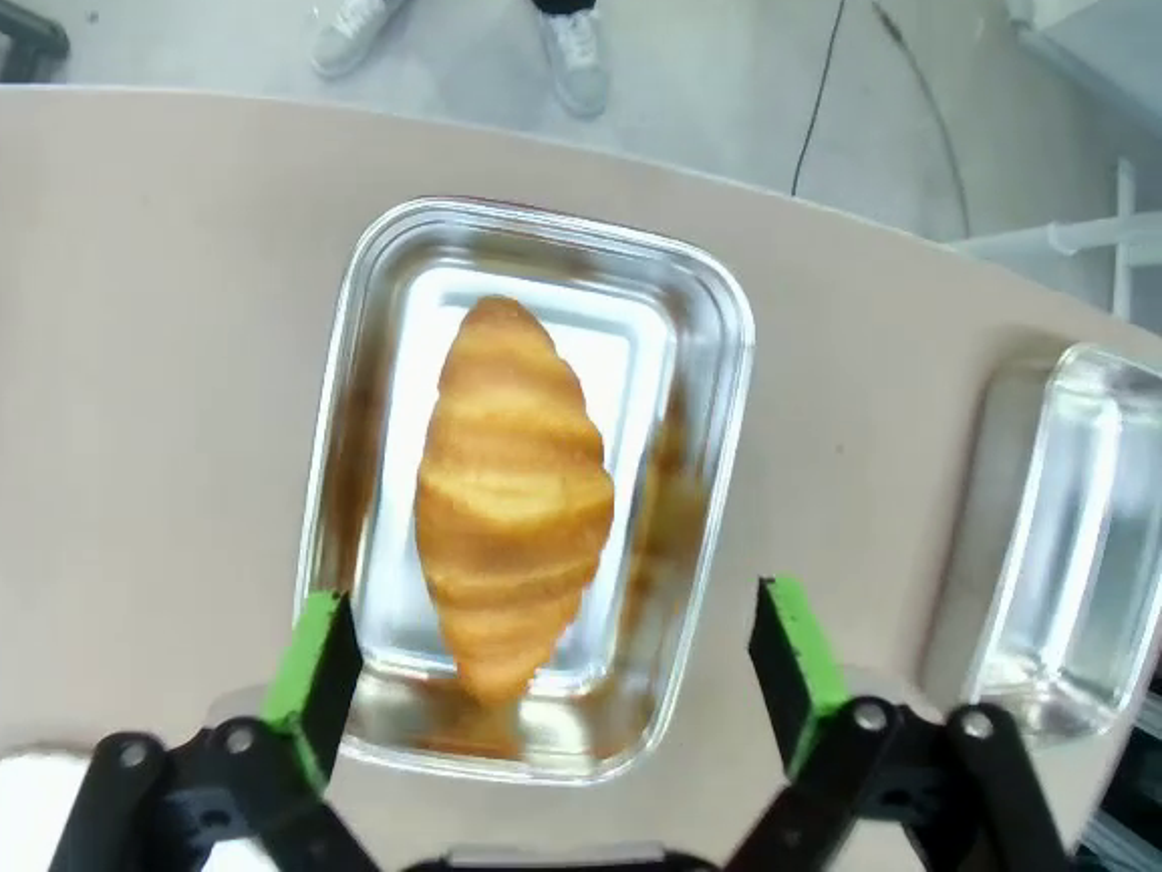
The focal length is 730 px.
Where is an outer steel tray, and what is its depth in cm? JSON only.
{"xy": [649, 319], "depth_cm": 26.5}
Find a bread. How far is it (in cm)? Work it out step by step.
Position in the image: (514, 498)
Endpoints: (418, 483), (609, 525)
Size in pixels = sqrt((609 - 418)^2 + (525 - 483)^2) = 196 px
Real size: about 6.4 cm
Depth = focal length * real size / size in pixels = 730 * 6.4 / 196 = 23.8 cm
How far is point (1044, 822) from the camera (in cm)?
6.0
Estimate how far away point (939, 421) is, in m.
0.284
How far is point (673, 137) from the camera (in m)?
1.157
